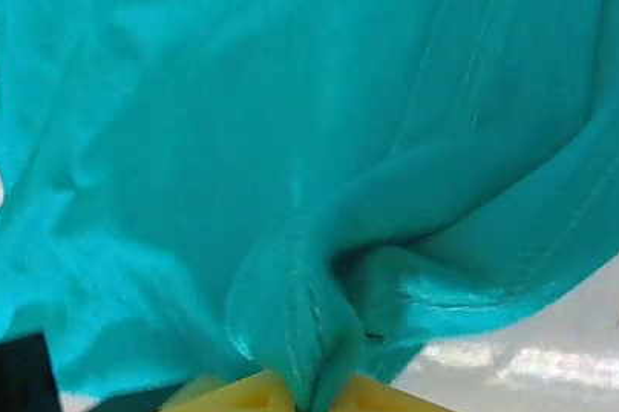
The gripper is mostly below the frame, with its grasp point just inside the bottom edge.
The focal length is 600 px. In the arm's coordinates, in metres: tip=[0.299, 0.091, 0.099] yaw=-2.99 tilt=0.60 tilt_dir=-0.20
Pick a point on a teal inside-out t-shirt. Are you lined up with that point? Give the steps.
Teal inside-out t-shirt: at (198, 94)
Going straight down, the gripper lands at: (443, 276)
Gap right in the picture: about -0.095 m
Gap up in the picture: about 0.033 m
Picture right, in the arm's axes = (cos(yaw), sin(yaw)) = (cos(-2.99), sin(-2.99)) = (-0.989, -0.151)
Picture up, in the arm's axes = (-sin(yaw), cos(yaw)) = (0.151, -0.989)
Move = gap right * picture right + gap up * picture up = -0.095 * (-0.989, -0.151) + 0.033 * (0.151, -0.989) = (0.099, -0.018) m
New position = tip + move = (0.299, 0.091) + (0.099, -0.018) = (0.398, 0.073) m
Distance to move = sqrt(0.099^2 + (-0.018)^2) = 0.101 m
Lined up (within 0.02 m)? 0.101 >= 0.02, so no
